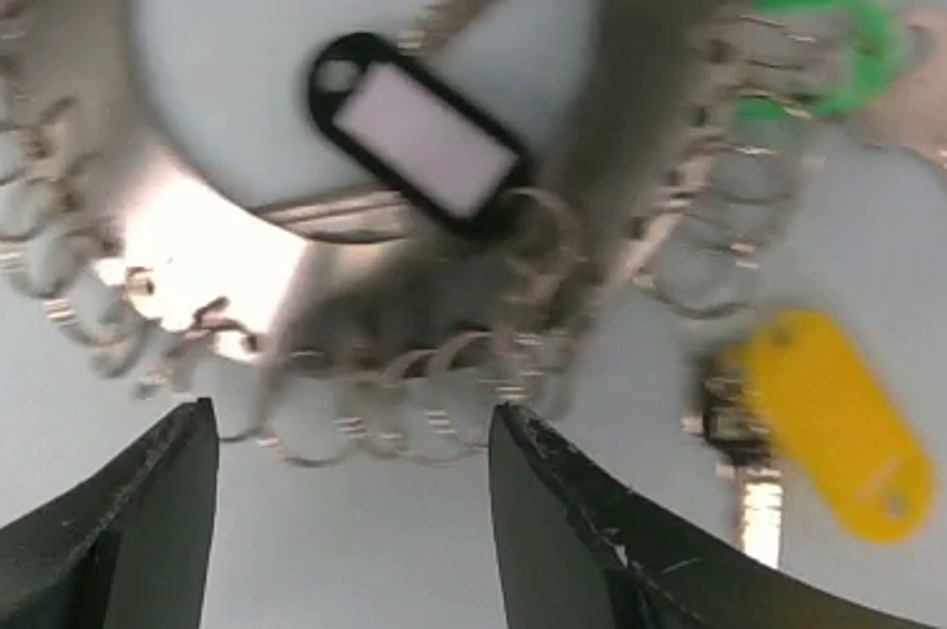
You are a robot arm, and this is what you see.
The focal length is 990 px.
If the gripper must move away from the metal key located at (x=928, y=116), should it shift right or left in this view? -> left
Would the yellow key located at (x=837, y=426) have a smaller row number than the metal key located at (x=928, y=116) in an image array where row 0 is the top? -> no
